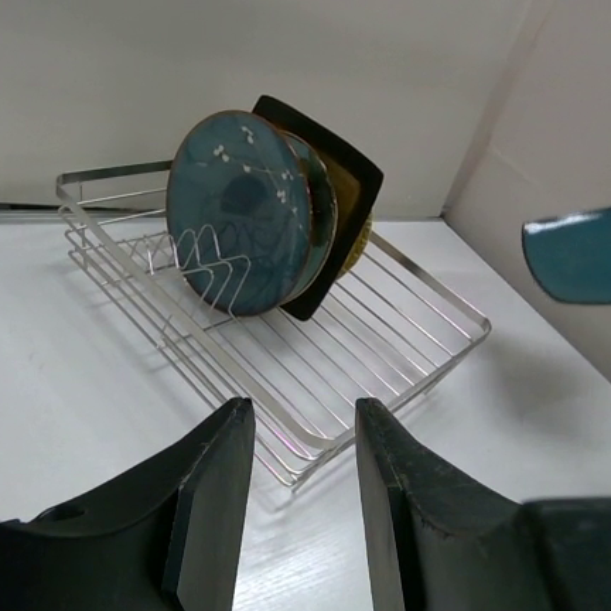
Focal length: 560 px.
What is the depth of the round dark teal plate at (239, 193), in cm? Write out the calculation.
Real span ≈ 21.1 cm
Edge pixels: (239, 112), (239, 314)
Span in pixels = 314 - 112 = 202 px
Distance from the camera = focal length · real span / span in pixels = 560 · 21.1 / 202 = 58.5 cm
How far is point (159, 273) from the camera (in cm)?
67.3
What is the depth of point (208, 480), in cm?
9.5
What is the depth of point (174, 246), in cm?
65.8
